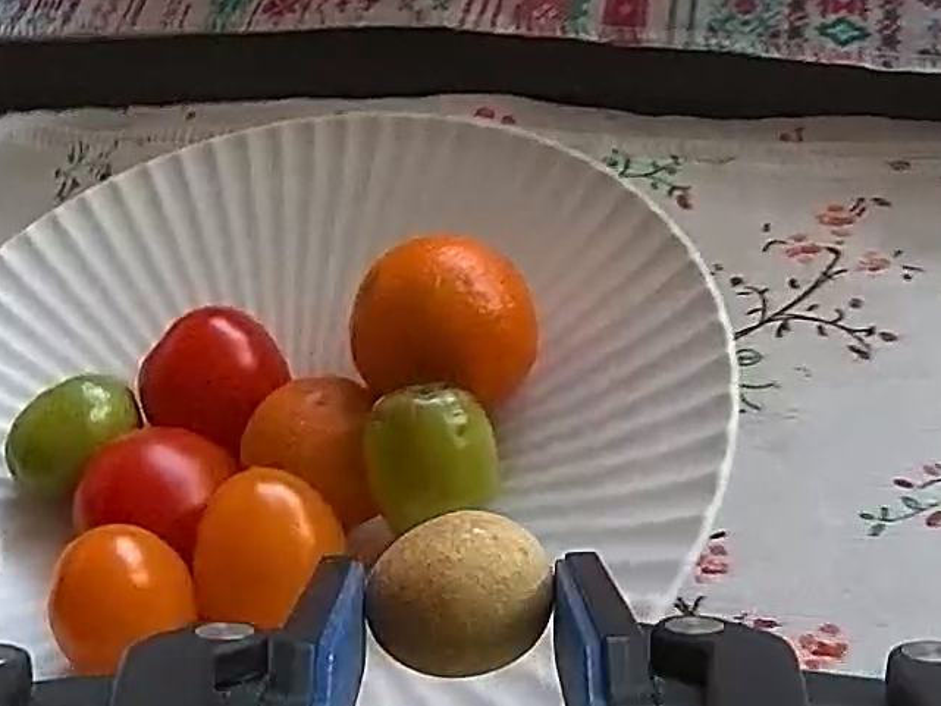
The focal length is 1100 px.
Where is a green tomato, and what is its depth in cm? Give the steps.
Location: (430, 458)
Opposite edges: (367, 472), (494, 434)
Size in the image = sqrt((494 - 367)^2 + (472 - 434)^2) = 133 px
Real size ≈ 2.7 cm
Depth = focal length * real size / size in the image = 1100 * 2.7 / 133 = 22.3 cm
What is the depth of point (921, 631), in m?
0.211
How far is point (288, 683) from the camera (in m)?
0.101
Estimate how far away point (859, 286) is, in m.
0.287
